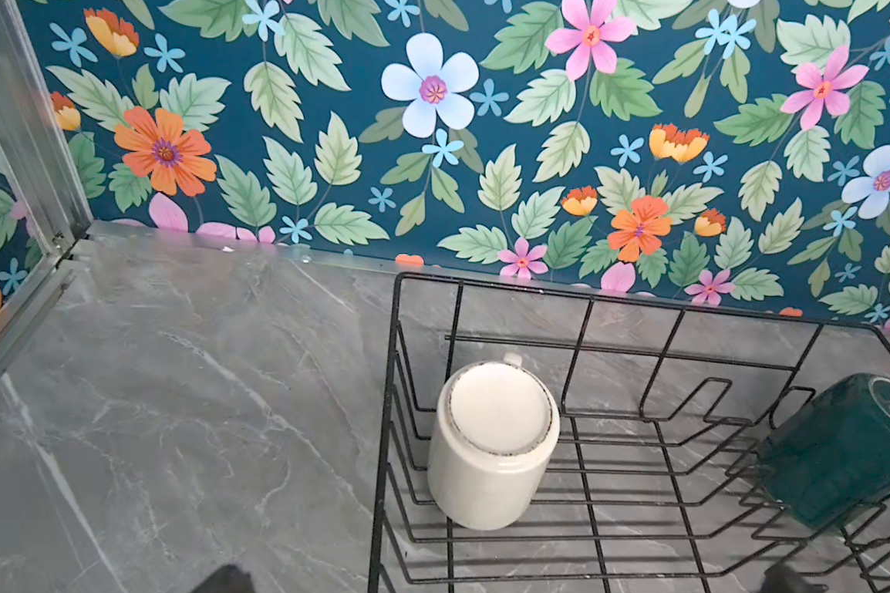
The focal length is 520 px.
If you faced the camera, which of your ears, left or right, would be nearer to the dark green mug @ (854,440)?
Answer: left
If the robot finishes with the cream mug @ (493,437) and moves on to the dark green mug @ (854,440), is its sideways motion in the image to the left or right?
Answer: right
